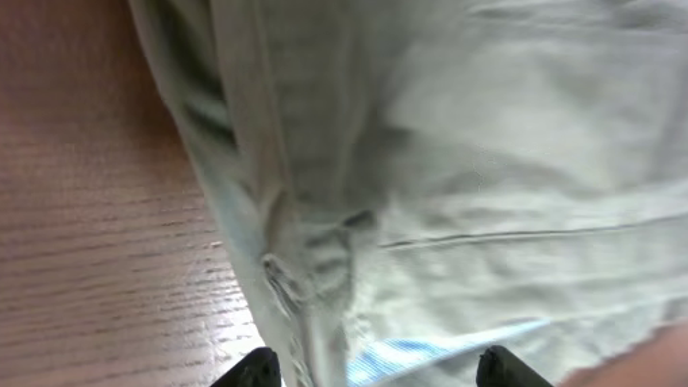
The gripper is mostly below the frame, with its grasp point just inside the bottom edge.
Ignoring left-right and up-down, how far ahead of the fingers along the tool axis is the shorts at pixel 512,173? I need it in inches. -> 3.3
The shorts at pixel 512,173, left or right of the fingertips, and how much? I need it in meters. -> 0.050 right
